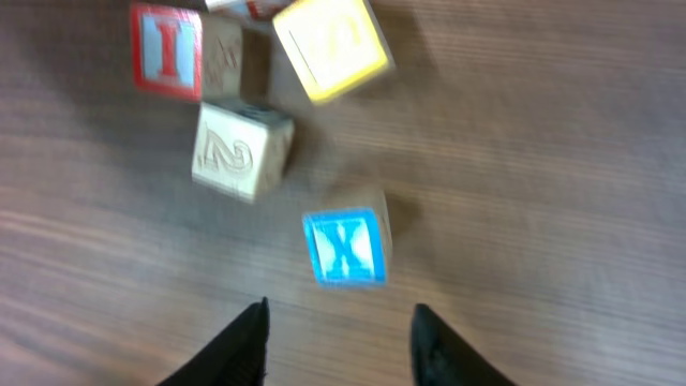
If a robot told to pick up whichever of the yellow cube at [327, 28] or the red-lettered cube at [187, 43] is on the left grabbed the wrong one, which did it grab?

the yellow cube

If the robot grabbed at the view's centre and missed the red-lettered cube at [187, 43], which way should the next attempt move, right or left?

left

